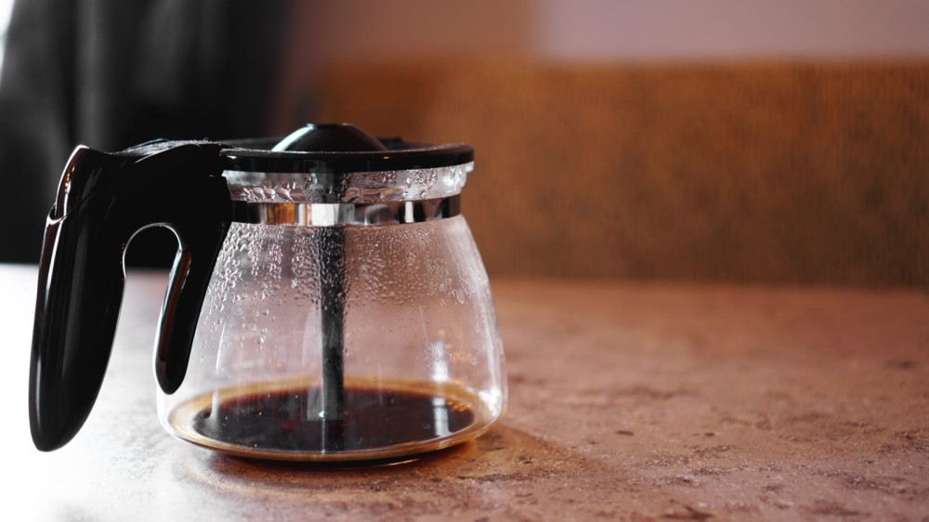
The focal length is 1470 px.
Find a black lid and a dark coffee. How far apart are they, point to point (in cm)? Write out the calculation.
Black lid: at (339, 151), depth: about 59.5 cm
Dark coffee: at (325, 434), depth: about 59.7 cm
Offset in the image plane: about 11.5 cm
Depth offset = 59.7 - 59.5 = 0.2 cm
Total distance = sqrt(offset in the image plane^2 + depth offset^2) = sqrt(11.5^2 + 0.2^2) = 11.5 cm
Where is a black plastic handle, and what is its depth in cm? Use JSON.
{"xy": [101, 270], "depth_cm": 57.3}
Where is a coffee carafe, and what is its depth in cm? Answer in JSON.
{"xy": [278, 294], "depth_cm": 60.4}
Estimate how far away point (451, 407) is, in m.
0.624
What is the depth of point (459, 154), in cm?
61.0
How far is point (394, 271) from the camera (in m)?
0.611
